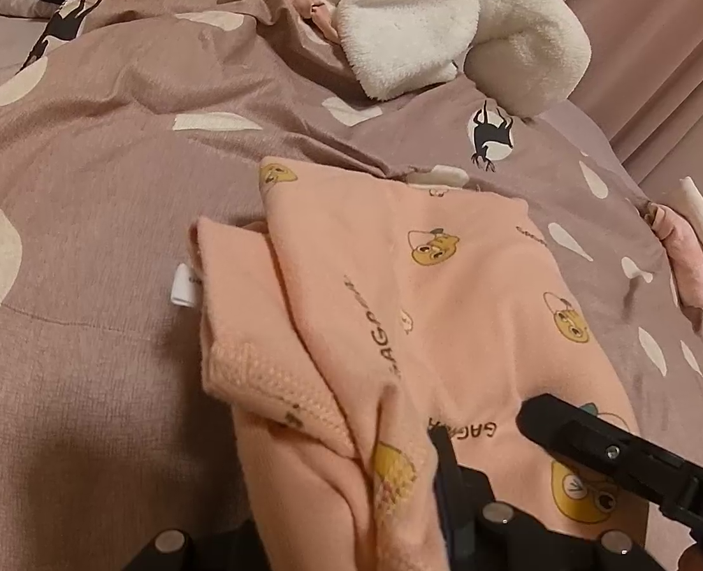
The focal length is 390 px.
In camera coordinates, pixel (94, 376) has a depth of 4 in.
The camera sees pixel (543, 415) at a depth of 5 in.
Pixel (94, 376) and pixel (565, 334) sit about 7 in from each other.
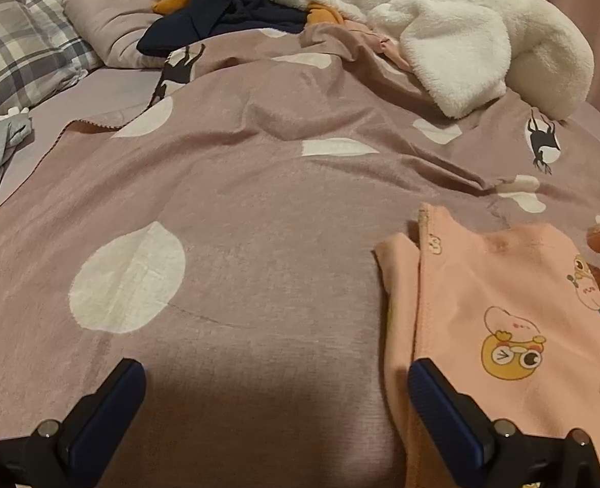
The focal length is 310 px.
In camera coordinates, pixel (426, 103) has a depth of 13 in.
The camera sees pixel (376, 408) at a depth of 4 in.
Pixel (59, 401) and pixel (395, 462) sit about 6 in from each other.
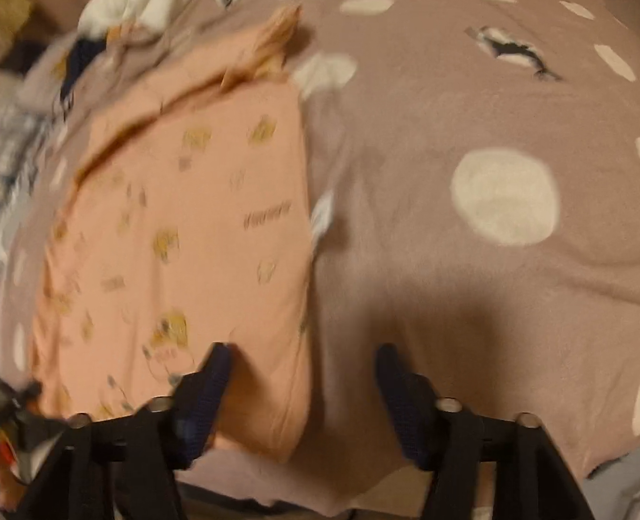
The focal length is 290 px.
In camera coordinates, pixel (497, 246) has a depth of 5 in.
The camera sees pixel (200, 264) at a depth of 7 in.
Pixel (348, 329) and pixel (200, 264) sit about 4 in from each other.
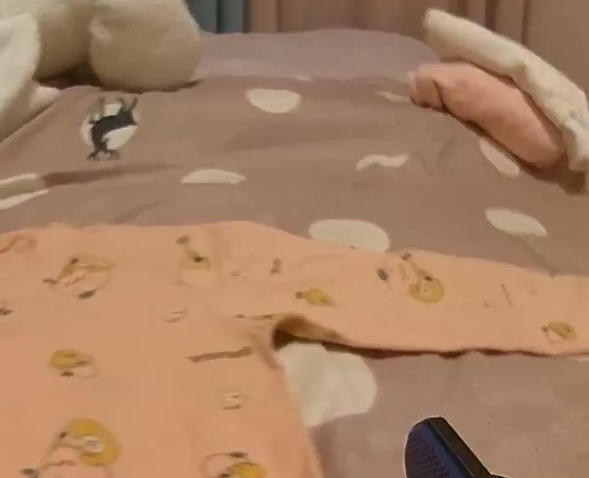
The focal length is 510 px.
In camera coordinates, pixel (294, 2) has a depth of 52 in.
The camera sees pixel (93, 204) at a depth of 17 in.
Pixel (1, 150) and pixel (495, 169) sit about 23 in from each other.
